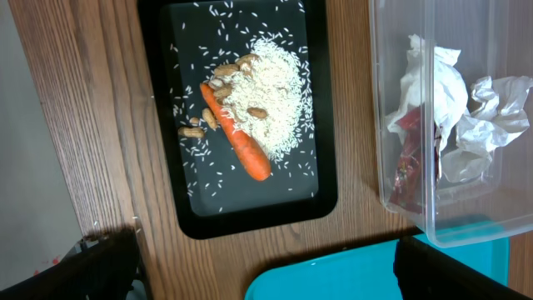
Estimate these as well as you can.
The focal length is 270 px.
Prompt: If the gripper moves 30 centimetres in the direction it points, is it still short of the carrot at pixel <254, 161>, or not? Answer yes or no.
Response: no

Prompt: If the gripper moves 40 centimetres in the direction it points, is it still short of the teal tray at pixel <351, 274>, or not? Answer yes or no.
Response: no

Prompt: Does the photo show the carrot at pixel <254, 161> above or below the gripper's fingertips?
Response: above

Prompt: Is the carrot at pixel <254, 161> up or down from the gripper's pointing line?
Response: down

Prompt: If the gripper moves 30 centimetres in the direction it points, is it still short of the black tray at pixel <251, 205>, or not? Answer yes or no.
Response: no

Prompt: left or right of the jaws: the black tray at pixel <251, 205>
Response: left

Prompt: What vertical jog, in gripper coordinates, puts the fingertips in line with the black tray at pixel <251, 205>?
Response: down by 14.3 centimetres

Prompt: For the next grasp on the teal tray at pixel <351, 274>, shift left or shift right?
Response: right

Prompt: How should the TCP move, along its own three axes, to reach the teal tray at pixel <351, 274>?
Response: right by 12.2 centimetres; down by 26.3 centimetres; forward by 20.3 centimetres

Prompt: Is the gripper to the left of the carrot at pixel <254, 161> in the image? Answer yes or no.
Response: no

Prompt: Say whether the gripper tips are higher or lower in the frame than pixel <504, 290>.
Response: higher

